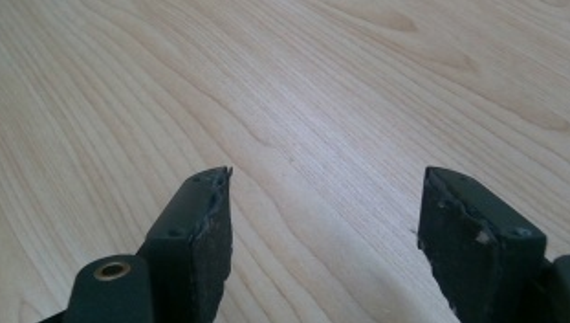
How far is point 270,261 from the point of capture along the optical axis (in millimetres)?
161

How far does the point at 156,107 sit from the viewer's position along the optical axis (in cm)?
20.9

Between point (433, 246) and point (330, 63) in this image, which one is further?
point (330, 63)

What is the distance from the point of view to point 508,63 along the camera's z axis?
0.18 metres

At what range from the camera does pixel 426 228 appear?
0.320 ft

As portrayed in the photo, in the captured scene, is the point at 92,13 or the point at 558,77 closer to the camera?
the point at 558,77

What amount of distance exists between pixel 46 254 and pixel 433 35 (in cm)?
21.0

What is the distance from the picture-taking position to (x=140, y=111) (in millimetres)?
210

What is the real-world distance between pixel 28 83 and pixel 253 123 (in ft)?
0.47

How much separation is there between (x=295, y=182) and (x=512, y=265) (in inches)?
4.42

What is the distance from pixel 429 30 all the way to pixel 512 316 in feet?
0.52

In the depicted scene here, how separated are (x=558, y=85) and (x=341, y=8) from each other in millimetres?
110

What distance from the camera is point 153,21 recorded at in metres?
0.24

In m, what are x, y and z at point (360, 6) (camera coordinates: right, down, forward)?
(0.040, -0.082, 0.213)

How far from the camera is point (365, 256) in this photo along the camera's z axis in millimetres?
154

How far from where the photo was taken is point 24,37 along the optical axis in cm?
25.6

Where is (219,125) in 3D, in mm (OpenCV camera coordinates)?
(-32, -17, 196)

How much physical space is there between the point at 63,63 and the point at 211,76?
0.319ft

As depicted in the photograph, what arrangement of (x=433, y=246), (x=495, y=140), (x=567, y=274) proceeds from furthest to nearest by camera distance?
(x=495, y=140)
(x=433, y=246)
(x=567, y=274)

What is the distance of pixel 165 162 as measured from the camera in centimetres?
19.2

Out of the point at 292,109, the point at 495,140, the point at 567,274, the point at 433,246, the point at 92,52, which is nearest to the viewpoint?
the point at 567,274

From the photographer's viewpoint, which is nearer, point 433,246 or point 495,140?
point 433,246

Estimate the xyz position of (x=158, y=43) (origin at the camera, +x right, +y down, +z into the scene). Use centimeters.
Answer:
(-7.2, -6.7, 23.0)
